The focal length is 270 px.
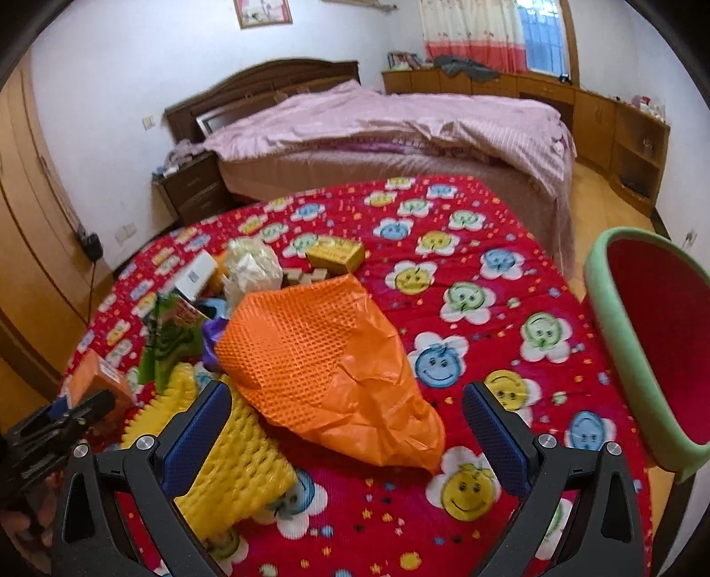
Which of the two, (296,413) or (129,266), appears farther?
(129,266)

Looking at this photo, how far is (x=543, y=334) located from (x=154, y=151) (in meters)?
2.213

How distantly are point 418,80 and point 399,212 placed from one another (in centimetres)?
329.4

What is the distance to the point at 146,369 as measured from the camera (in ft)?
0.464

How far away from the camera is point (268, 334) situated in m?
0.138

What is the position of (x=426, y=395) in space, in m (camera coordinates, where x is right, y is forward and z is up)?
(0.041, 0.136, -0.048)

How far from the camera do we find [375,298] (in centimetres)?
19.2

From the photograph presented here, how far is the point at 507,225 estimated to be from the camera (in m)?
0.226

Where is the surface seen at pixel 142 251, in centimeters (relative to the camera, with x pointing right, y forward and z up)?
(-36.4, 37.6, 9.2)

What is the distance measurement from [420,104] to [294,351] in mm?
1629

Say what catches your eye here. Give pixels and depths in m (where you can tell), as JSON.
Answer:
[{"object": "white crumpled bag", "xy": [253, 266], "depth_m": 0.169}, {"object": "white box", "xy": [197, 273], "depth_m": 0.191}, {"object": "yellow box", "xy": [335, 257], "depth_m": 0.207}, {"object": "orange foam bag", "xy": [328, 364], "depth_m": 0.134}, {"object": "yellow foam net", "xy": [235, 470]}]

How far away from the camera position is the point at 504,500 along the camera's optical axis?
86mm

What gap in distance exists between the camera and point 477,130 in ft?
1.796

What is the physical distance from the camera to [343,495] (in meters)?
0.107

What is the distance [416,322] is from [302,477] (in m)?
0.113

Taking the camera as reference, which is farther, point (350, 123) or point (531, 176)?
point (350, 123)

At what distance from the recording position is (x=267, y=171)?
119.4 centimetres

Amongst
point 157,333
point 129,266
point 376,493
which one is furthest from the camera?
point 129,266
